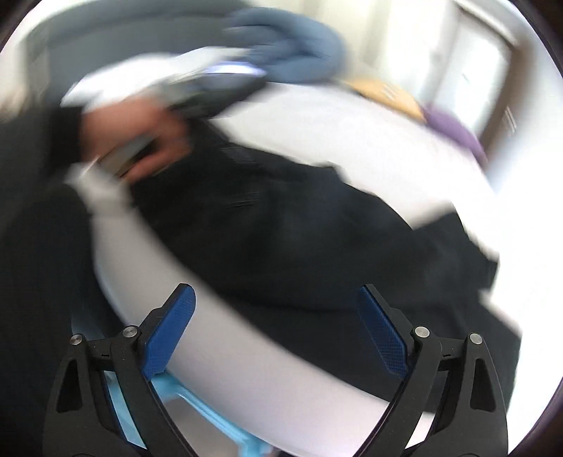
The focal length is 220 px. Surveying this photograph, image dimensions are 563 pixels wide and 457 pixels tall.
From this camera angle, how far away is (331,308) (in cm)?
22.7

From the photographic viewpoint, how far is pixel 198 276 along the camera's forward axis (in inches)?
9.59

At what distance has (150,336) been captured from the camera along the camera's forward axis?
0.208 ft

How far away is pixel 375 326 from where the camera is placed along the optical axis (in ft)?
0.287

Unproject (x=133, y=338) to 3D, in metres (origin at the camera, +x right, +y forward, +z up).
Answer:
(-0.055, 0.060, -0.040)

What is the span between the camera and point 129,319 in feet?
0.653

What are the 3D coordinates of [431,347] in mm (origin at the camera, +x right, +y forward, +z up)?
(55, 56, -42)

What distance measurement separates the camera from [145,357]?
56 mm

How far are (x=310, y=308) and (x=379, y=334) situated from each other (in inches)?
5.90

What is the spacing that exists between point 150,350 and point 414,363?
0.304ft

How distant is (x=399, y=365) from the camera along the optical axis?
0.062 meters

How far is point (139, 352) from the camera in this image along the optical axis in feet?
0.185

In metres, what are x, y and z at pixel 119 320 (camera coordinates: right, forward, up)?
(-0.197, 0.196, -0.110)

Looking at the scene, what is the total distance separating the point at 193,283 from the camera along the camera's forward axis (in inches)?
9.43
